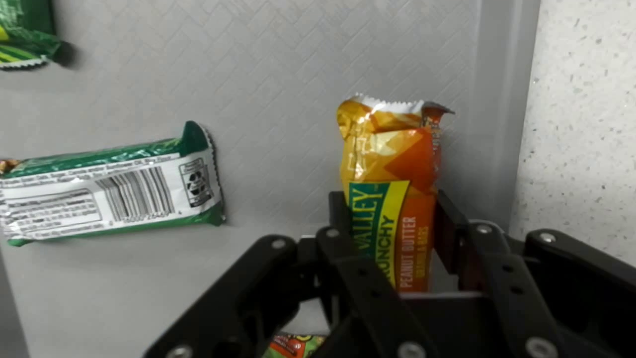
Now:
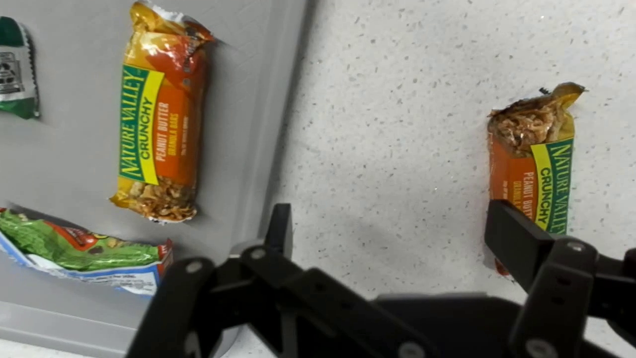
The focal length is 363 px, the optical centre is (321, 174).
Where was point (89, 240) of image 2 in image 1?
[297, 346]
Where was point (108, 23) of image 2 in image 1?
[292, 99]
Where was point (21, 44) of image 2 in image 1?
[206, 146]
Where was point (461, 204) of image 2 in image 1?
out of view
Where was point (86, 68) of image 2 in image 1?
[271, 154]
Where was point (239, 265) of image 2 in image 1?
on the gripper
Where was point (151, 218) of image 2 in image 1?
hidden
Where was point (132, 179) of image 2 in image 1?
hidden
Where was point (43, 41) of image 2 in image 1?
[221, 137]
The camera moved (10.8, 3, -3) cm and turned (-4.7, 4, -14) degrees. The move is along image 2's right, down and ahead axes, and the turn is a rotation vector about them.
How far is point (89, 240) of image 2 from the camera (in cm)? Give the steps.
In image 1: (297, 346)
Lens distortion: small
With the camera's turn undone = (297, 346) rotated by (4.7, -4, 14) degrees = (236, 299)
Disparity in x = 236 - 89 = 147 px
Pixels from centre = 236 - 321 = -85 px
Depth = (focal length · move right - pixels from centre · move ahead) / disparity = (363 · 10.8 - (-85) · (-3)) / 147 = (3920.4 - 255) / 147 = 3665.4 / 147 = 24.9 cm
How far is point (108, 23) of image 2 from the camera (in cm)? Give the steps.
In image 1: (292, 99)
Lens distortion: small
With the camera's turn undone = (292, 99) rotated by (4.7, -4, 14) degrees = (289, 59)
Disparity in x = 289 - 108 = 181 px
Pixels from centre = 289 - 321 = -32 px
Depth = (focal length · move right - pixels from centre · move ahead) / disparity = (363 · 10.8 - (-32) · (-3)) / 181 = (3920.4 - 96) / 181 = 3824.4 / 181 = 21.1 cm
